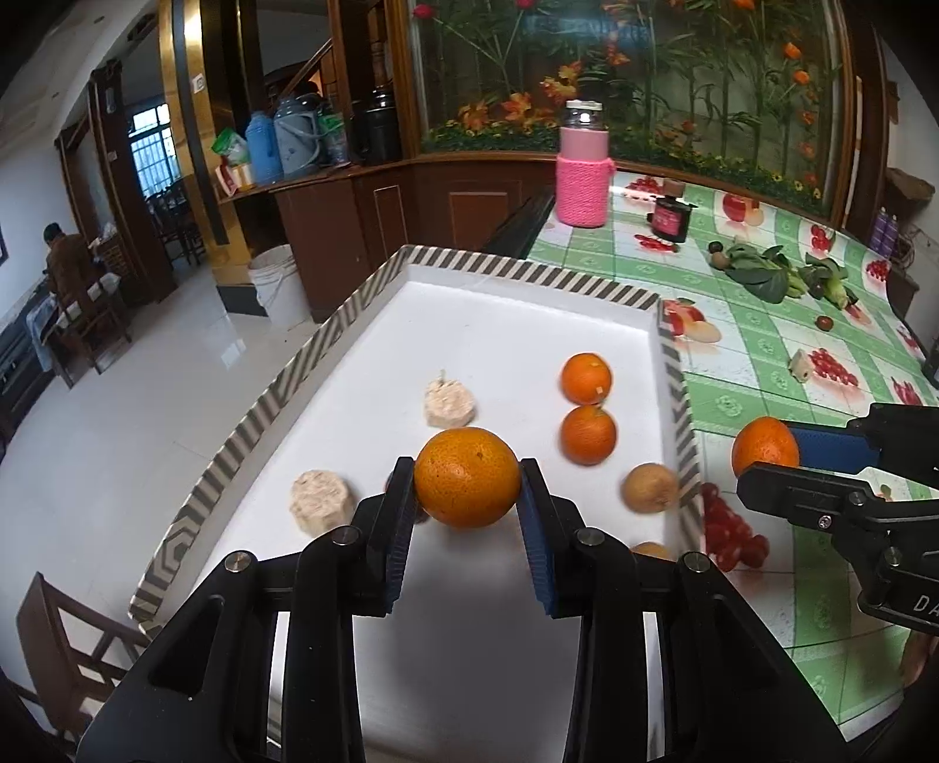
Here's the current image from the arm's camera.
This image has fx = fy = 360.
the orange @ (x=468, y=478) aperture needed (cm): 3.2
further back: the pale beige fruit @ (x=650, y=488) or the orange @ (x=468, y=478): pale beige fruit
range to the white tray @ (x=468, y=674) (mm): 114
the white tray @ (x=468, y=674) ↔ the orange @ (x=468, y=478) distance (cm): 9.4
